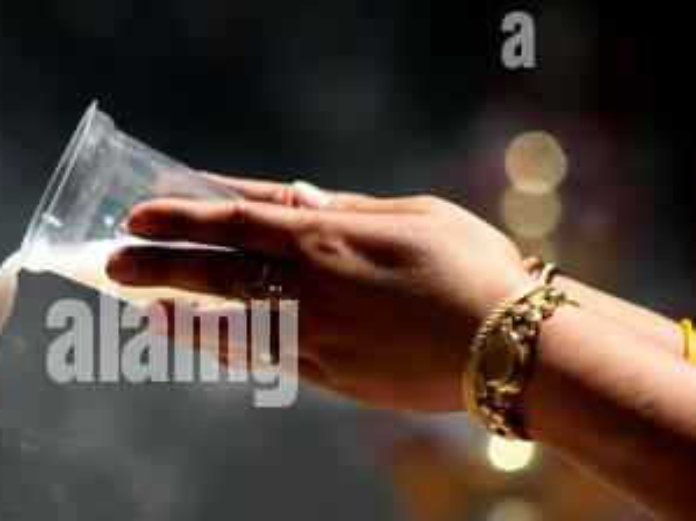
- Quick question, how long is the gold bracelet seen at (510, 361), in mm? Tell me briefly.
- I'd say 59 mm.
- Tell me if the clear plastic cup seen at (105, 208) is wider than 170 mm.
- No.
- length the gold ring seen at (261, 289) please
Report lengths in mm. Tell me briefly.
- 22 mm or so.
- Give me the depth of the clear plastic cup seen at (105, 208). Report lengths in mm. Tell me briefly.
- Depth: 678 mm.
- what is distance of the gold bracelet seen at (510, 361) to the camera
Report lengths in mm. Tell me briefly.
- Around 605 mm.
